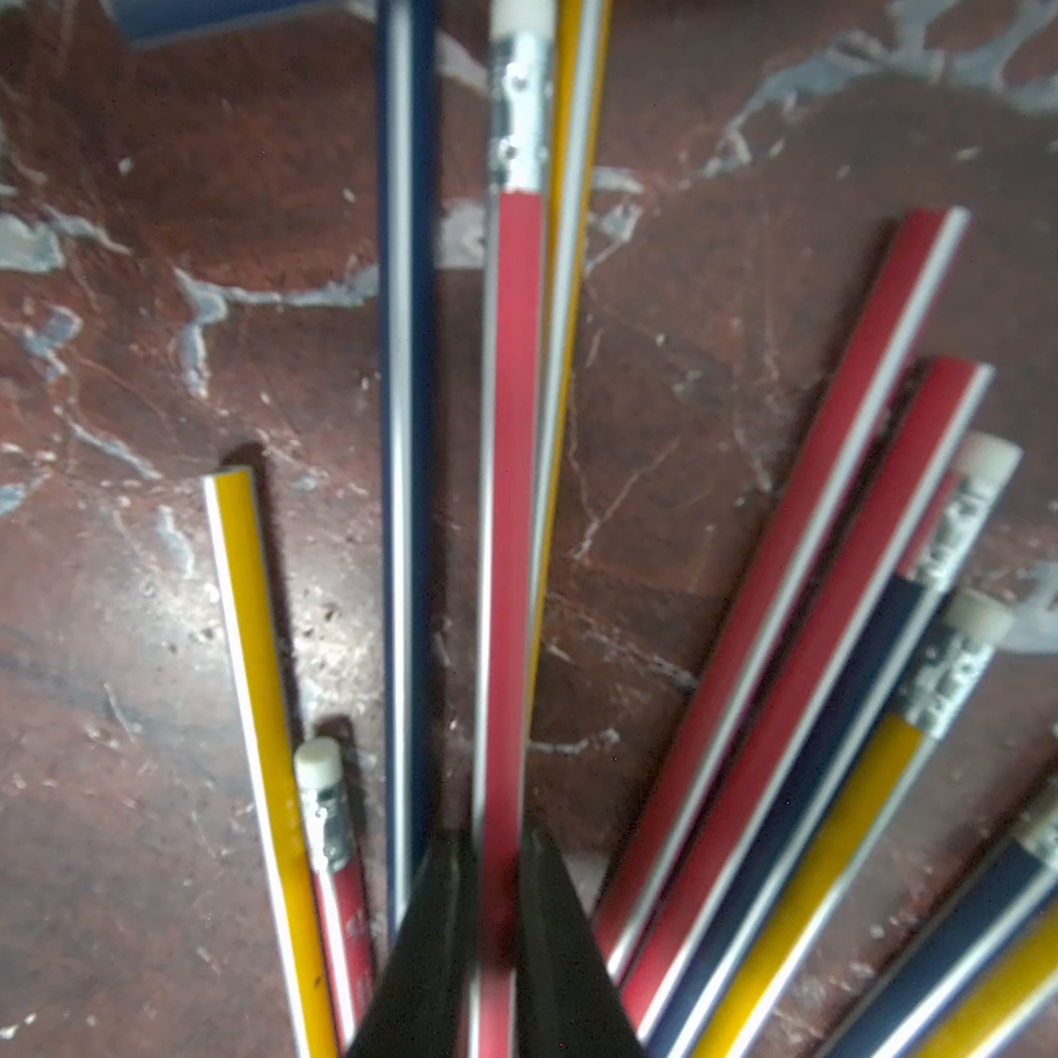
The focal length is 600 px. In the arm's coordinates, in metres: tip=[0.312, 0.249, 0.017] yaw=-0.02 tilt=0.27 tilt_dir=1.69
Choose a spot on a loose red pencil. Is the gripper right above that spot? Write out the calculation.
Loose red pencil: pixel (350, 915)
Where the gripper would land: (492, 860)
Offset right in the image ~ -0.024 m
Offset up in the image ~ -0.012 m
Image right, in the arm's axes = (cos(yaw), sin(yaw)) = (cos(-0.02), sin(-0.02)) = (1.000, -0.020)
Image up, in the arm's axes = (-sin(yaw), cos(yaw)) = (0.020, 1.000)
Move = offset right * image right + offset up * image up = -0.024 * (1.000, -0.020) + (-0.012) * (0.020, 1.000) = (-0.024, -0.012) m
New position = tip + move = (0.312, 0.249) + (-0.024, -0.012) = (0.288, 0.237) m
Length of the move = sqrt((-0.024)**2 + (-0.012)**2) = 0.027 m
Lined up (within 0.02 m)? 0.027 >= 0.02, so no
